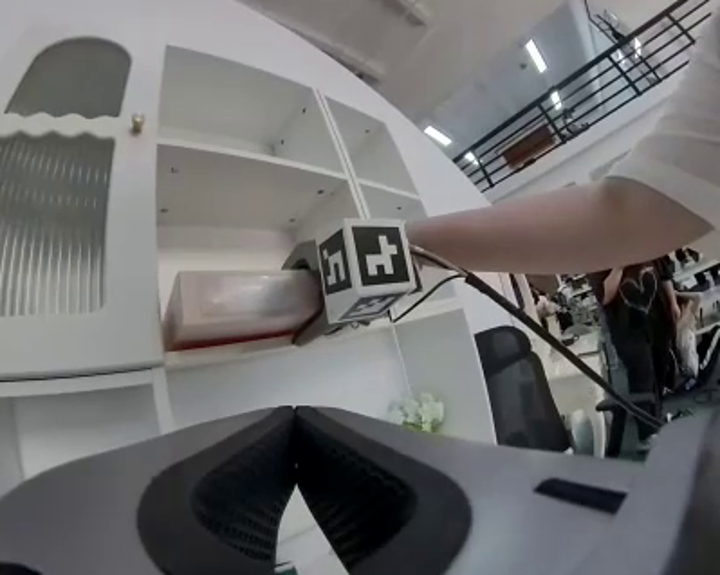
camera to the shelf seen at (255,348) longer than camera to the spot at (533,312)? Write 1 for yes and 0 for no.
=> 0
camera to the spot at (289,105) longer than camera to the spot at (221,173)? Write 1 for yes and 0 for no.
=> 1
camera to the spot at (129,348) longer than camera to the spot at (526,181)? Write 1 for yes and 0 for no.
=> 0
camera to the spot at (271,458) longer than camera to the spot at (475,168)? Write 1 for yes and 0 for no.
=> 0
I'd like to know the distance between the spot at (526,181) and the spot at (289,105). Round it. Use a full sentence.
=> The segment joining the spot at (526,181) and the spot at (289,105) has a length of 3.68 meters.
